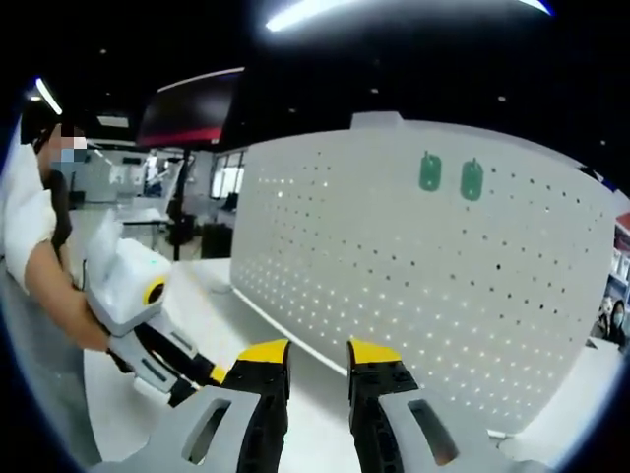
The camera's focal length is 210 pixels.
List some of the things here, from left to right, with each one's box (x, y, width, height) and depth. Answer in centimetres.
- black television screen: [137, 68, 107, 79], 60.2 cm
- green tag: [419, 151, 23, 41], 20.7 cm
- green tag: [461, 158, 22, 43], 17.8 cm

